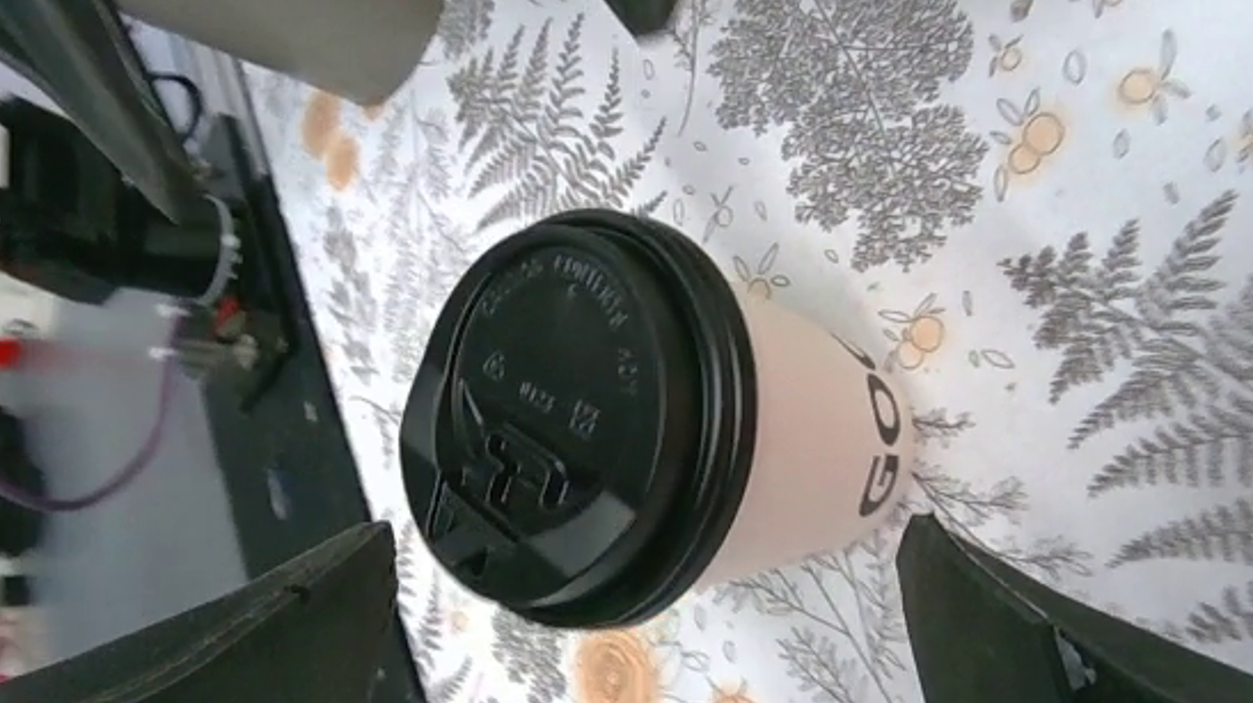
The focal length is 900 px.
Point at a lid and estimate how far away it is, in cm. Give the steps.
Location: (555, 408)
Endpoints: (504, 604), (611, 234)
Span in pixels = sqrt((611 - 504)^2 + (604 - 234)^2) = 385 px
Real span: about 7.6 cm
Distance from the camera = focal length * real span / span in pixels = 900 * 7.6 / 385 = 17.8 cm
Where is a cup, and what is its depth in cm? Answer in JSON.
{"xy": [633, 436], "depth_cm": 16.5}
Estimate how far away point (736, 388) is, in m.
0.164
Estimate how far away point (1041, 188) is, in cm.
23.6
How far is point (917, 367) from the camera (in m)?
0.256
